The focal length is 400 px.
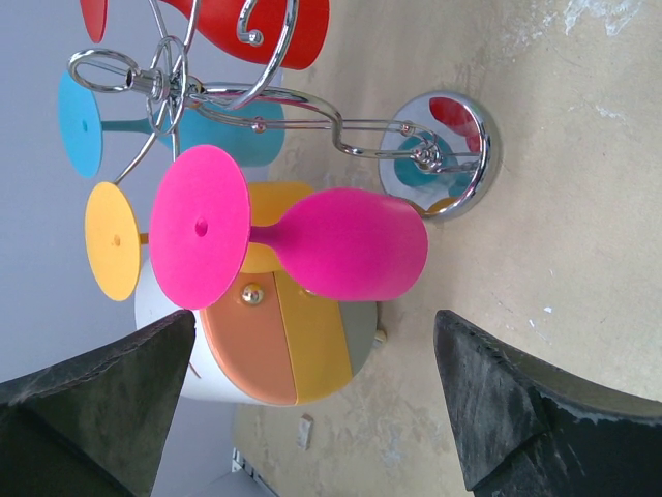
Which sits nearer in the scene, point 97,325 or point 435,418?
point 435,418

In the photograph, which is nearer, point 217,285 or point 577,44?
point 217,285

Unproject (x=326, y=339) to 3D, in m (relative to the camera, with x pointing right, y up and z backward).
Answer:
(-0.011, -0.093, -0.429)

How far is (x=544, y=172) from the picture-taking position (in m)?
0.393

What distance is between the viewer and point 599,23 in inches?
14.02

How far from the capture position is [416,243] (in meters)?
0.282

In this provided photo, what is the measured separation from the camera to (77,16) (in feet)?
1.524

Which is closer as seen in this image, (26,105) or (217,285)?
(217,285)

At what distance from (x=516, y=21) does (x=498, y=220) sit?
201mm

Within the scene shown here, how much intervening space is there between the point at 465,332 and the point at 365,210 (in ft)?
0.468

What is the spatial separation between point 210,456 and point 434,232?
2.067ft

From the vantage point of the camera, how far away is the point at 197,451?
750 millimetres

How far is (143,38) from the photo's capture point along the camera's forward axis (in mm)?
520

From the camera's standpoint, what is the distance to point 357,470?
22.77 inches

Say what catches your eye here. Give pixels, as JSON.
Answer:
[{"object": "pink glass", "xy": [352, 243]}, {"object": "wine glass rack", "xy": [310, 105]}]

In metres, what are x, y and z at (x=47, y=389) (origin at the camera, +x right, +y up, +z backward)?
(-0.056, -0.026, -0.076)

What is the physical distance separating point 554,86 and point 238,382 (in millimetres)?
405

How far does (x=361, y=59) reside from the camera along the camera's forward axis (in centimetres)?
53.9
